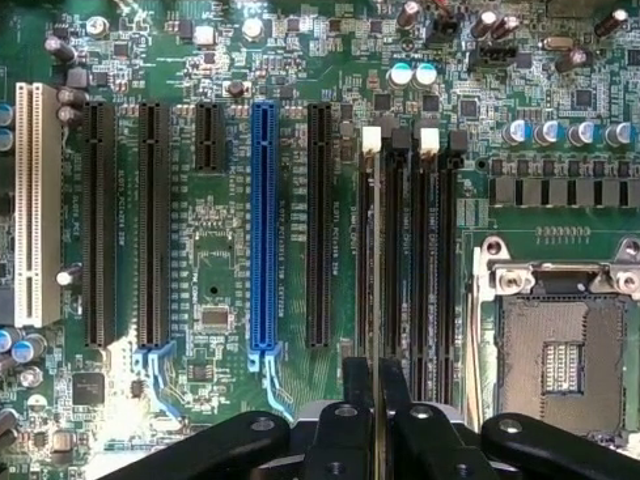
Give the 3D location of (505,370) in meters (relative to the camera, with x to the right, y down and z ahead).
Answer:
(0.072, 0.051, 0.200)

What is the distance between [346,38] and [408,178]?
5.9cm

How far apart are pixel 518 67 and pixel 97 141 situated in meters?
0.161

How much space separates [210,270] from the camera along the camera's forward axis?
198 mm

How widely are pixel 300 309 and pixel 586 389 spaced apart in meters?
0.117

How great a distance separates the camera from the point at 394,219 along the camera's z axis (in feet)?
0.642

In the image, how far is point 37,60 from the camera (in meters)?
0.192

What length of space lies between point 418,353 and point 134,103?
14.4 cm

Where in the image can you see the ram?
[376, 421]

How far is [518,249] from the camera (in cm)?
19.9

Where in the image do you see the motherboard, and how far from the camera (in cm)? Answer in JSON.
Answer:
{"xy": [231, 277], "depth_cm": 19.8}

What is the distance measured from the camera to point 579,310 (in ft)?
0.653

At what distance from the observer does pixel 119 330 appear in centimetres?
19.8

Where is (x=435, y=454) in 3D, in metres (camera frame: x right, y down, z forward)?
(0.020, 0.037, 0.091)

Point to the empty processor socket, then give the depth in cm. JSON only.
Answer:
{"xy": [563, 356], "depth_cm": 20.0}

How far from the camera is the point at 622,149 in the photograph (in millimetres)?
198

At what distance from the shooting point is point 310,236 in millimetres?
194
